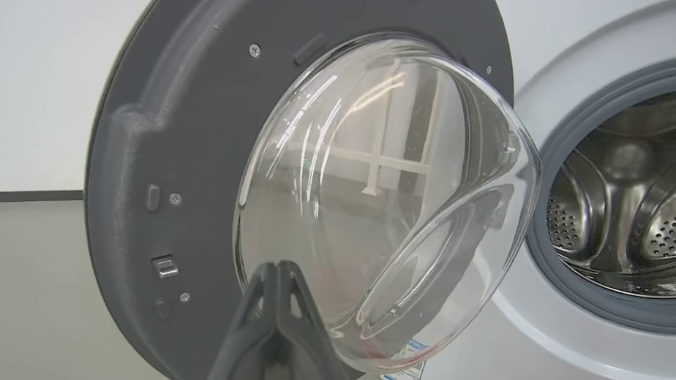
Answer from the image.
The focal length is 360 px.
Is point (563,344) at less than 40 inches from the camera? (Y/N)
Y.
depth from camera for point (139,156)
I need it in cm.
~18.3 centimeters.
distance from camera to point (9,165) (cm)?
~113.3 centimeters.
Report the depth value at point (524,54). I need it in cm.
~43.6 centimeters.
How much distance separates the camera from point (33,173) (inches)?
~46.3 inches.
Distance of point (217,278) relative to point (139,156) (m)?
~0.089 meters.
